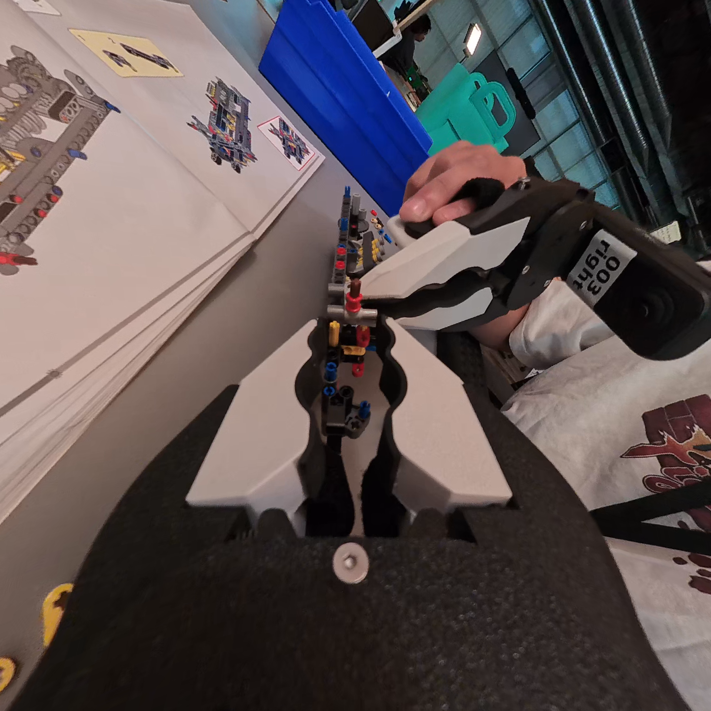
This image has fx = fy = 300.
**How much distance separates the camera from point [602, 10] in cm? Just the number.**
368.4

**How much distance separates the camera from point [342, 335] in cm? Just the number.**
15.3

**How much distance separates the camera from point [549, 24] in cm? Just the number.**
451.7

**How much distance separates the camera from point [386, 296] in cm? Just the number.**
14.4

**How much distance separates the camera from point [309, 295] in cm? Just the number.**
25.0

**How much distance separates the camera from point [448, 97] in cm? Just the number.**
108.0

